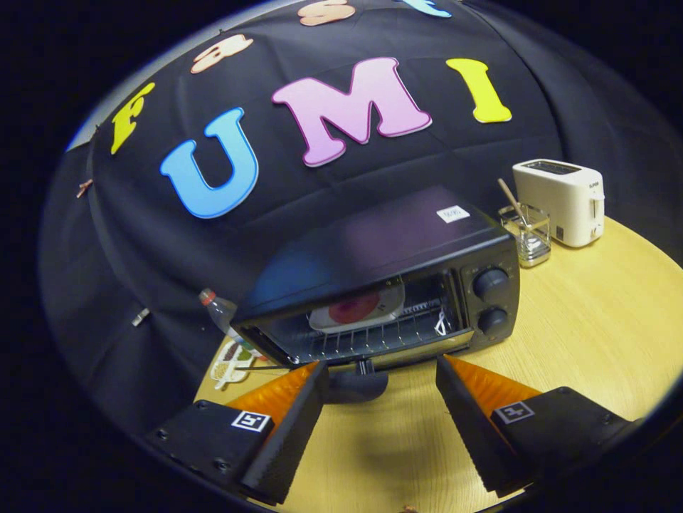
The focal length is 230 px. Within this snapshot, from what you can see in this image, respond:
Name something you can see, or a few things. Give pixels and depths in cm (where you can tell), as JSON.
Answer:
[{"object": "handle", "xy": [357, 385]}, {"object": "glass", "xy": [527, 235]}, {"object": "toaster oven", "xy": [388, 285]}, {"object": "food", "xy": [357, 310], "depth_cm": 29.4}, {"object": "bottle", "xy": [220, 310], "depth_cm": 35.6}, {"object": "wooden table", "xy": [595, 335]}]

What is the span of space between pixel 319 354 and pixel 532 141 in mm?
928

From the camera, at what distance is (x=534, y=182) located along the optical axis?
328 mm

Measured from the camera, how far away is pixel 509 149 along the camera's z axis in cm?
52.6

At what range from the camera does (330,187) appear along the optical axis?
23.70 inches

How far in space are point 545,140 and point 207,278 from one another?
4.401ft

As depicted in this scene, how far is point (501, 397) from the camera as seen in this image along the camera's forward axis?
0.068 meters

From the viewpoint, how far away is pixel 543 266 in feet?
0.962

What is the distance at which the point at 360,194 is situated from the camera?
24.04 inches

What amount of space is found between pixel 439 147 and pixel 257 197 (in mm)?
532

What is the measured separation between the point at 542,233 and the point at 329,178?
1.729ft

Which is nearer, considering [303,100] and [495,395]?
[495,395]

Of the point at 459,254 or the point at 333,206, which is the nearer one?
the point at 459,254

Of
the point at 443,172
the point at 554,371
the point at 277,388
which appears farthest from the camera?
the point at 443,172

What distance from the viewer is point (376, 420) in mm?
212

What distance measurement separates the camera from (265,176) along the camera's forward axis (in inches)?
23.08

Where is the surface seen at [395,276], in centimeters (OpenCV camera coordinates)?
(4.1, 1.7, 17.1)

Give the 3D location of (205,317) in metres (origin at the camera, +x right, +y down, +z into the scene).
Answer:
(-0.488, 0.232, 0.697)
